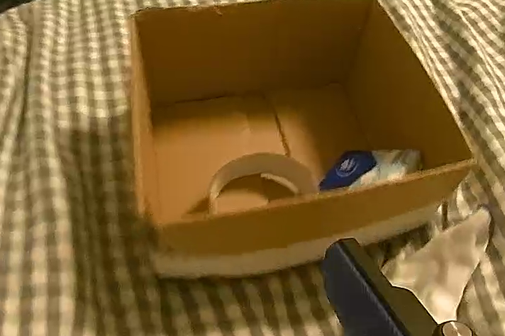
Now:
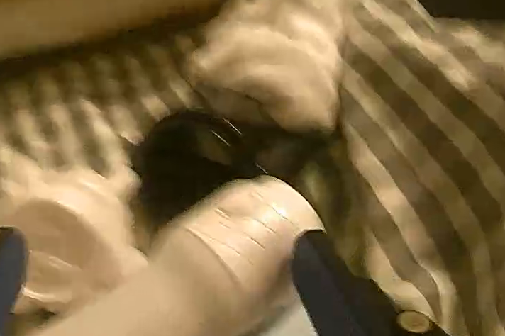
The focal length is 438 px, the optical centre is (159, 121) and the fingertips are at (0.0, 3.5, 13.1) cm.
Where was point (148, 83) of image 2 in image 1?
[310, 309]
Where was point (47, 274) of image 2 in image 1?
out of view
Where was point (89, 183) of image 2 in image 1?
out of view
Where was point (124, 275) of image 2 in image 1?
out of view
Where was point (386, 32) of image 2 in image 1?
[494, 319]
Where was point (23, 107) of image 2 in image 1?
[211, 324]
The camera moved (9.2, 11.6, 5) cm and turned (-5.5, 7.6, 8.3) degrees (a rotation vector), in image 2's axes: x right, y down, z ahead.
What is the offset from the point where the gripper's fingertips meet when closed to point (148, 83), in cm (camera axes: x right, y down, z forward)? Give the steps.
Same point in image 1: (310, 309)
Lens distortion: too large to triangulate
Depth ≈ 25.3 cm
Right of the camera = (x - centre x) × depth / focal length = (148 - 159) × 25.3 / 438 = -0.6 cm
Down from the camera = (y - centre y) × depth / focal length = (83 - 121) × 25.3 / 438 = -2.2 cm
Offset = (right, down, depth) - fingertips = (-0.6, -2.2, 25.3) - (0.0, 3.5, 13.1) = (-0.6, -5.7, 12.2) cm
Would the fingertips close on that exact spot? no
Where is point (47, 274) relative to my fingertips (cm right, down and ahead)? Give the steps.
Same point in image 1: out of view, so can't triangulate
Depth ≈ 13.4 cm
Right of the camera ≈ -3.7 cm
Down from the camera ≈ 5.0 cm
Offset = (right, down, depth) - fingertips = (-3.7, 5.0, 13.4) - (0.0, 3.5, 13.1) = (-3.7, 1.5, 0.3) cm
Would the fingertips close on that exact spot? maybe
